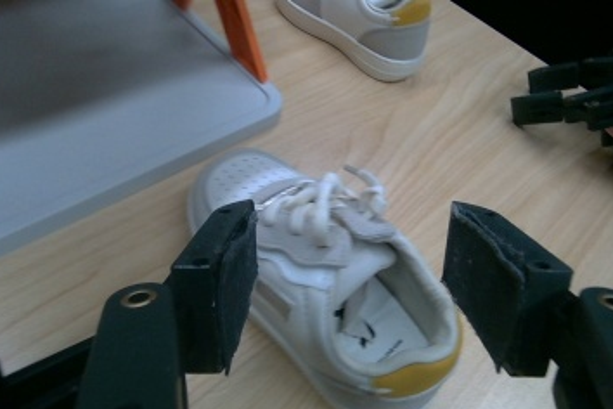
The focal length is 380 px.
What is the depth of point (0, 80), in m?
0.240
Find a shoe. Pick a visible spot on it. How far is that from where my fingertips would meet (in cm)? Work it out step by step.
Where the fingertips would meet: pixel (347, 233), depth ≈ 11.4 cm
Shoe: pixel (354, 309), depth ≈ 17.8 cm
Ahead = object depth − fingertip depth = 17.8 − 11.4 = 6.4 cm
Right of the fingertips ≈ 0.9 cm
Down from the fingertips ≈ 4.0 cm
Total distance = √(ahead² + right² + down²) = √(6.4² + 0.9² + 4.0²) = 7.6 cm
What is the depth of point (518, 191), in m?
0.284
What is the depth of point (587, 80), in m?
0.324
